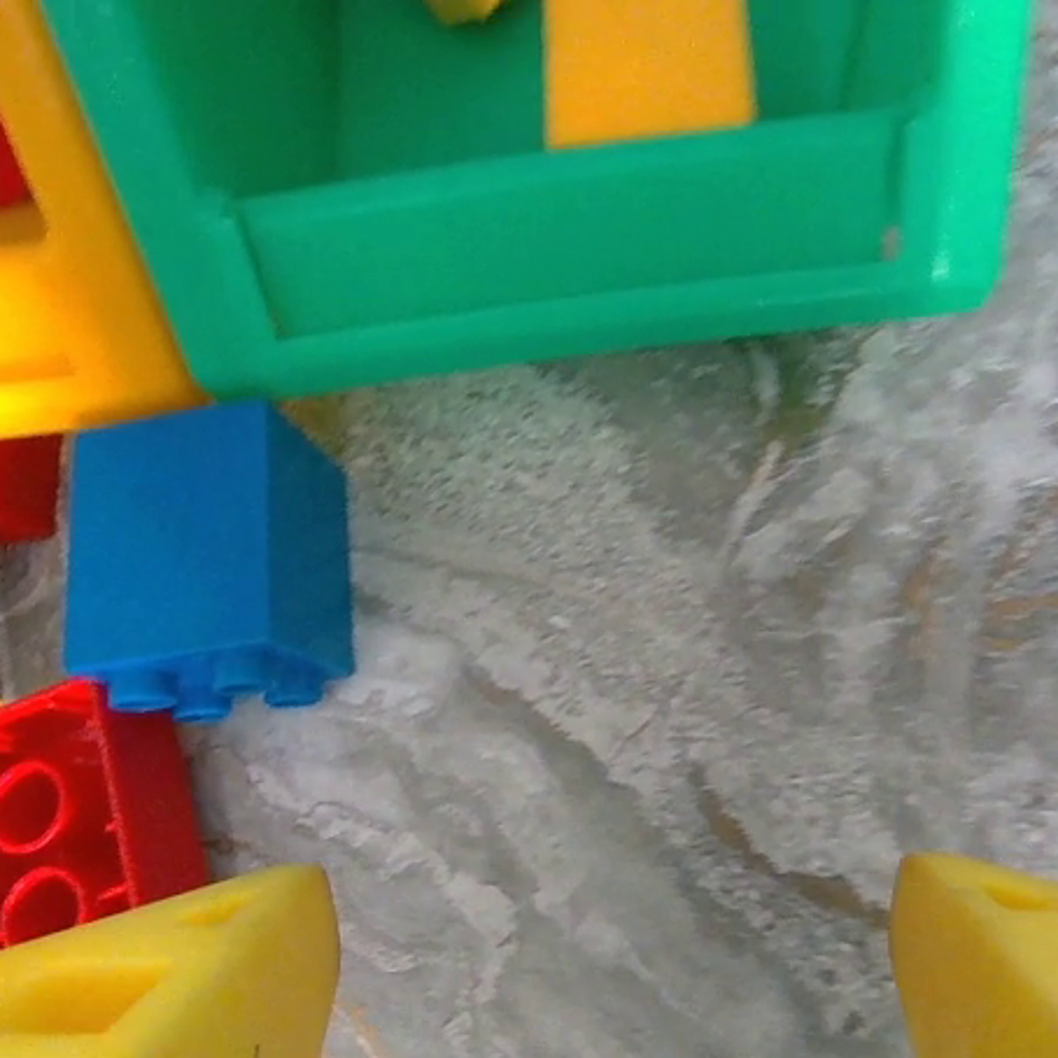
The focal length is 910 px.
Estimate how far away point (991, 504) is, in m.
0.15
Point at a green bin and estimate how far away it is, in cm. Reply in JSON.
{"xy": [350, 203], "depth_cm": 12.6}
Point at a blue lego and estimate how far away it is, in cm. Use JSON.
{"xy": [210, 560], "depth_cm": 13.1}
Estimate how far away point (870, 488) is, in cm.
15.3
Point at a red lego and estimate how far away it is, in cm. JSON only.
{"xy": [54, 802], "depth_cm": 13.8}
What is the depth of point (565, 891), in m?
0.14
